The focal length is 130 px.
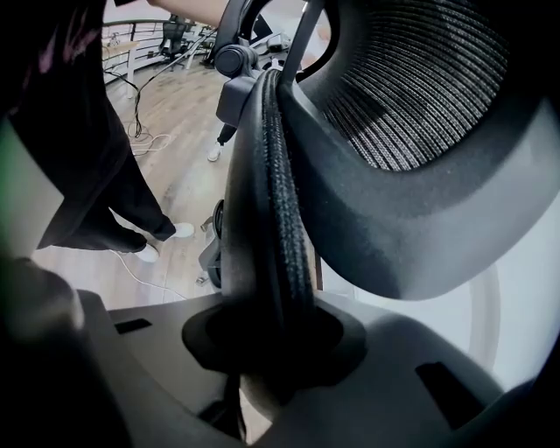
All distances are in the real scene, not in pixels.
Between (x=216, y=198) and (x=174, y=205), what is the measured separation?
35.8cm

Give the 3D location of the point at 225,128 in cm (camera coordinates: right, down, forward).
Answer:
(-52.6, -89.7, 105.1)

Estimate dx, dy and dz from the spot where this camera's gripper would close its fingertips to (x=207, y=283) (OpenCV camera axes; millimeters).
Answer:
(-515, 392, 723)

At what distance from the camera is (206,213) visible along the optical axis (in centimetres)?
100.1

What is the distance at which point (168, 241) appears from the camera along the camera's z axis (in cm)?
76.1

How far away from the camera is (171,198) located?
861mm

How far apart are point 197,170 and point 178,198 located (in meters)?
0.339

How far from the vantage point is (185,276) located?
75.4 centimetres

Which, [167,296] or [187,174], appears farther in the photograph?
[187,174]

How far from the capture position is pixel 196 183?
1024 mm

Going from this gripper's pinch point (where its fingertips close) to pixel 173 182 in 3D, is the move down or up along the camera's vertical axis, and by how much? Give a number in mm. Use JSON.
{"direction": "up", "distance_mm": 385}

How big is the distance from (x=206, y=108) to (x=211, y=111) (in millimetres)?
92

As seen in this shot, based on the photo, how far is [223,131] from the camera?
107.5cm

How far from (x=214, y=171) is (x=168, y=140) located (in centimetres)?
61.4

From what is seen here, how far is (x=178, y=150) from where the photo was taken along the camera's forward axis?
1.000 meters

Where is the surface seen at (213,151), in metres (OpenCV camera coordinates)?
(-0.683, -0.714, 1.164)

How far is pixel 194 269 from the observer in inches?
32.08

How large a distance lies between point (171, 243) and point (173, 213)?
0.236 metres

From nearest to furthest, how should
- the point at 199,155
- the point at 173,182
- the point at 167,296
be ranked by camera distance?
the point at 167,296
the point at 173,182
the point at 199,155

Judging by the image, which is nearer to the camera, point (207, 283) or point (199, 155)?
point (207, 283)

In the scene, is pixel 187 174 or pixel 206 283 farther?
pixel 187 174

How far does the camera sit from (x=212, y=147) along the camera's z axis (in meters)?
1.244

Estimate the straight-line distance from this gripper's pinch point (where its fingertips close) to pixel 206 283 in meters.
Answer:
0.969

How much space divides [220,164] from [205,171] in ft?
0.638

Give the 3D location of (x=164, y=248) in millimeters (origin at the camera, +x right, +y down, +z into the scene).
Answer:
(-798, 179, 733)

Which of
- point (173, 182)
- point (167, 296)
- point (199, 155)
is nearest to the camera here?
point (167, 296)
